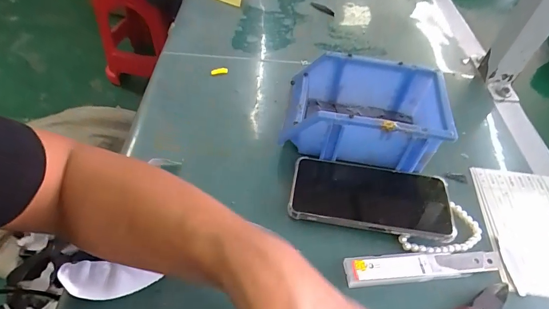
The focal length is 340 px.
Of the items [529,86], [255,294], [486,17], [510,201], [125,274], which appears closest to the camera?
[255,294]

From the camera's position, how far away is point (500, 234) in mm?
360

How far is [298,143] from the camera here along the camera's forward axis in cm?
40.2

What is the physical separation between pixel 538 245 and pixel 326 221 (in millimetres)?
224

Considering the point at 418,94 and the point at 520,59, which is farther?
the point at 520,59

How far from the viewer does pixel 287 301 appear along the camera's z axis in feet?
0.537

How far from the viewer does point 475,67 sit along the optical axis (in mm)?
584

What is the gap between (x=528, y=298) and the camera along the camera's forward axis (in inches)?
12.55

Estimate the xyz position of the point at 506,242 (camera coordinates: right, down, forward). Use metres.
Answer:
(0.241, 0.091, 0.355)

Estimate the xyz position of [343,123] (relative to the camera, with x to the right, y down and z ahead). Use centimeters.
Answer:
(7.1, -3.2, 35.3)

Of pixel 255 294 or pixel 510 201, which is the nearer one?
pixel 255 294

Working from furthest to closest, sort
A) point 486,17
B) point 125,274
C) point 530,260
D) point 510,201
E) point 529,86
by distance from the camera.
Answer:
point 486,17 → point 529,86 → point 510,201 → point 530,260 → point 125,274

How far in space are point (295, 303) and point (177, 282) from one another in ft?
0.582

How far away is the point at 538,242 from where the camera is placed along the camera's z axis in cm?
35.9

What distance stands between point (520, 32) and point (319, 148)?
1.096 ft

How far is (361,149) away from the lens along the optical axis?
0.387 metres

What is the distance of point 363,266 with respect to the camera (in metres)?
0.319

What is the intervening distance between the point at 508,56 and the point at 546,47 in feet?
1.028

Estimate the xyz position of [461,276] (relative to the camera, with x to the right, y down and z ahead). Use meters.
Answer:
(0.178, 0.116, 0.324)

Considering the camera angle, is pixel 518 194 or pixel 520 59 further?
pixel 520 59

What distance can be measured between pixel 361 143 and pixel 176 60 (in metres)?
0.332

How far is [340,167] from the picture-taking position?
0.403 metres

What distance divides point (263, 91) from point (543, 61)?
61.5 cm
